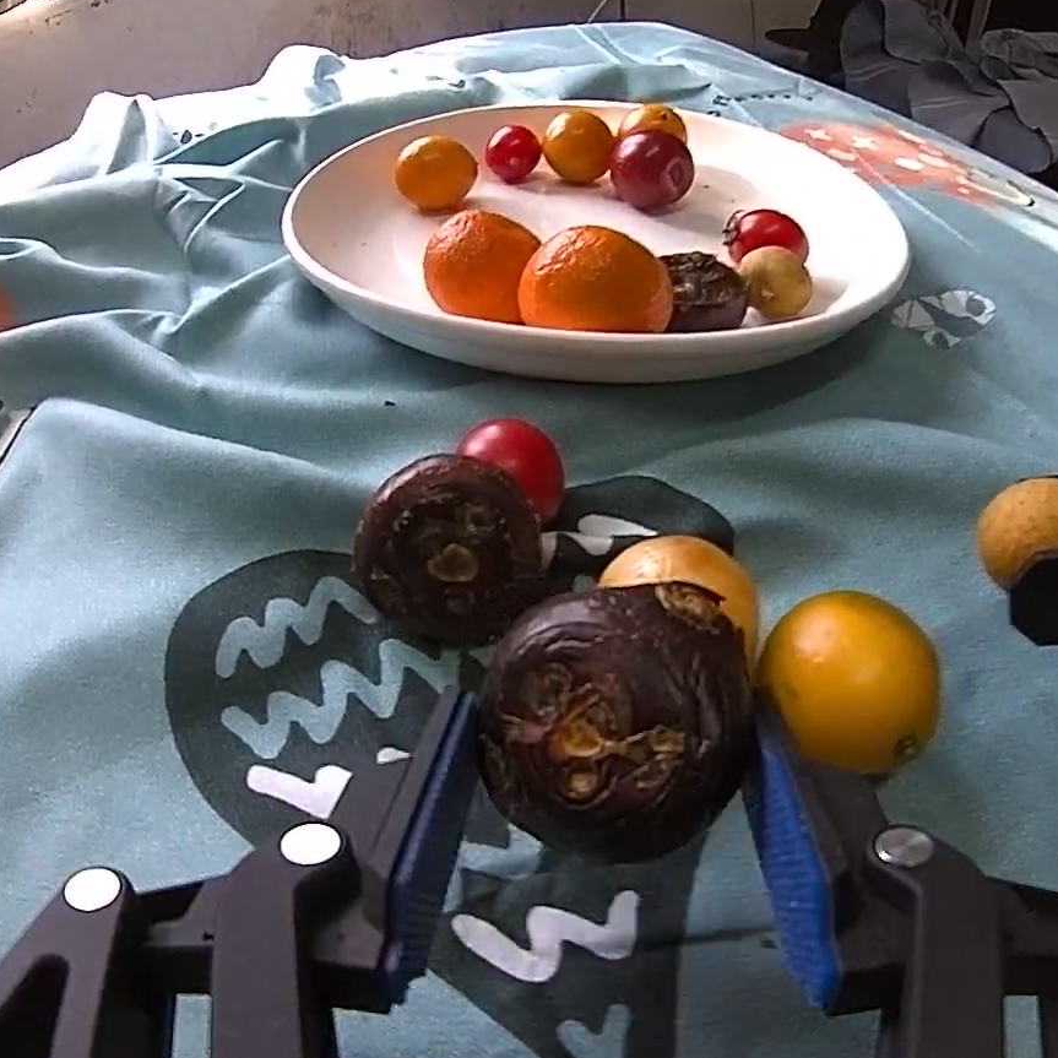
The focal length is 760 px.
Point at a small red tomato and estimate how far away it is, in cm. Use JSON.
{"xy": [519, 449], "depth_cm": 18.6}
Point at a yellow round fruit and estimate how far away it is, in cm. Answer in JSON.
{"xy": [846, 665], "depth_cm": 13.8}
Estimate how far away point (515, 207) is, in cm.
33.4
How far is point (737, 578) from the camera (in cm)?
15.6
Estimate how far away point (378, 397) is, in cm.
21.5
